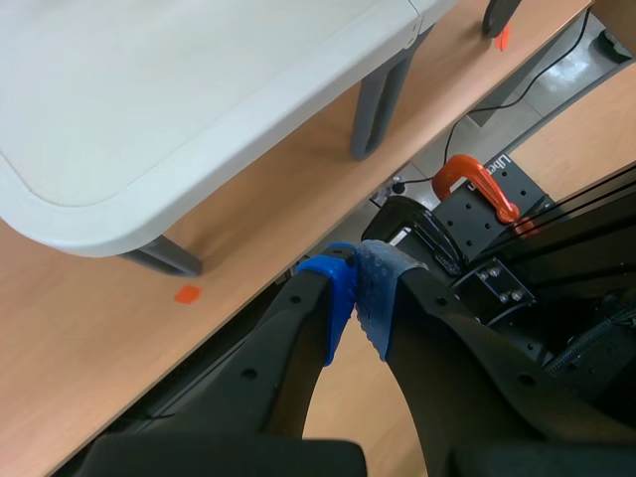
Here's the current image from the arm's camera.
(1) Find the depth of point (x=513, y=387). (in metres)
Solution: 0.065 m.
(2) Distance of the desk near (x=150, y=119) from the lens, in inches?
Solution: 8.8 in.
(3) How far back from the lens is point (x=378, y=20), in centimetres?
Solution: 24.5 cm.
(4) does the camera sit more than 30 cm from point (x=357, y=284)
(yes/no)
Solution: No.
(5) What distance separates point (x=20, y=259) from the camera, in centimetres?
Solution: 43.0 cm.
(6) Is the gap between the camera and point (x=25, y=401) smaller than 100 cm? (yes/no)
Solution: Yes.
